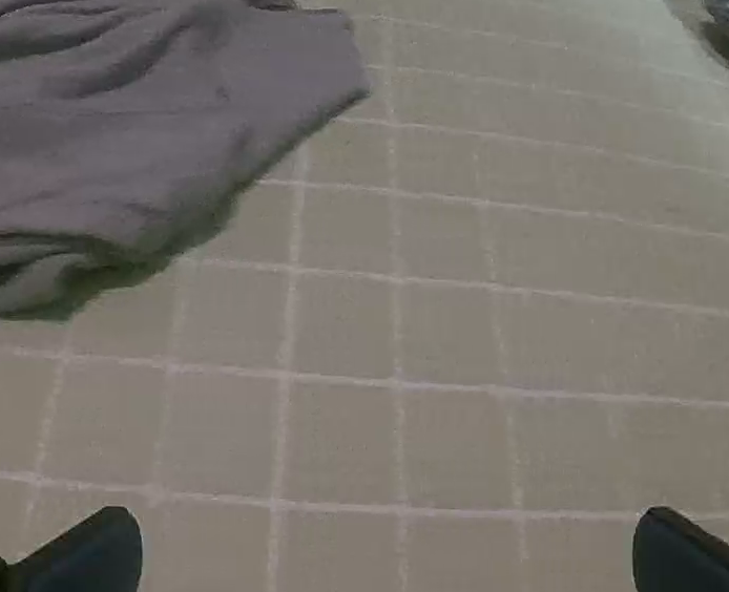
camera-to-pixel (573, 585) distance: 228 millimetres
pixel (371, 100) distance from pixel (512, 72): 84 millimetres
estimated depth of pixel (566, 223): 330 millimetres
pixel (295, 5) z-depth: 411 millimetres
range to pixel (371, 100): 365 millimetres
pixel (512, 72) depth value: 398 millimetres
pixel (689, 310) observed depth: 309 millimetres
